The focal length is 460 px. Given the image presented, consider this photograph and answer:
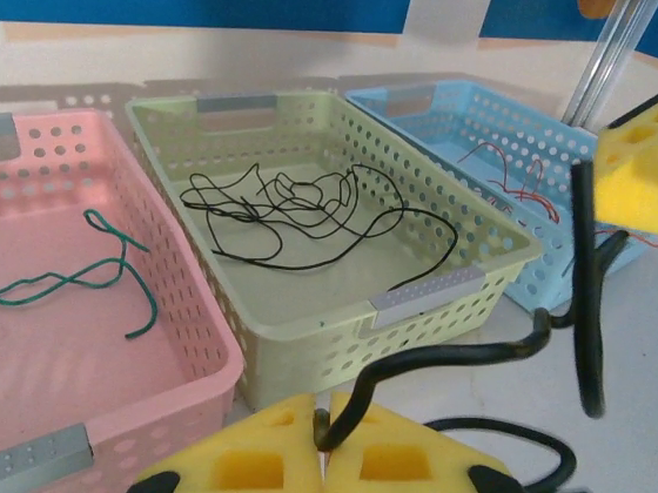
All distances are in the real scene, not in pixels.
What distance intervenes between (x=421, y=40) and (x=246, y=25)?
0.229 m

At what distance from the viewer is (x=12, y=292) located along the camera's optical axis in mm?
304

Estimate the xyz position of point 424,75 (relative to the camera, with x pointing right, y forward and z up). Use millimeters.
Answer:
(126, 611, 225)

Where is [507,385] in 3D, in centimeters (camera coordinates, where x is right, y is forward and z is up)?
(12.0, 31.4, -9.4)

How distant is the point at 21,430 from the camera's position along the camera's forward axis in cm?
23.4

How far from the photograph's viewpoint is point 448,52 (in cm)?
60.6

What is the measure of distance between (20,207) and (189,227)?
202mm

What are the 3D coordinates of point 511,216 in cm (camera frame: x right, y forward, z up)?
(13.9, 35.4, 2.3)

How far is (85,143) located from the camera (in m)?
0.369

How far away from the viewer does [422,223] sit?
15.54 inches

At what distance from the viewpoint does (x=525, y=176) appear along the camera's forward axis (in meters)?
0.550

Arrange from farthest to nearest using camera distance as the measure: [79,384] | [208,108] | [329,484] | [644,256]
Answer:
1. [644,256]
2. [208,108]
3. [79,384]
4. [329,484]

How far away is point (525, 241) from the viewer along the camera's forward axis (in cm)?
31.1

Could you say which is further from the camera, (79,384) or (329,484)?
(79,384)

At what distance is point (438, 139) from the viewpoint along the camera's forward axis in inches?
23.61

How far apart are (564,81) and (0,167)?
0.777 m

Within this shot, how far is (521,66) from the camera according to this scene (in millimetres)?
681

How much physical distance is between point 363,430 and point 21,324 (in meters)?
0.292

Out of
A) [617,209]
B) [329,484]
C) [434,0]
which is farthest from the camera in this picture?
[434,0]

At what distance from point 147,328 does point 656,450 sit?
331 mm

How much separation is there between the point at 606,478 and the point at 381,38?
48.3cm

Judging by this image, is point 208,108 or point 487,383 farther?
point 208,108

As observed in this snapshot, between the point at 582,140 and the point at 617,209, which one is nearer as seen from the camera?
the point at 617,209
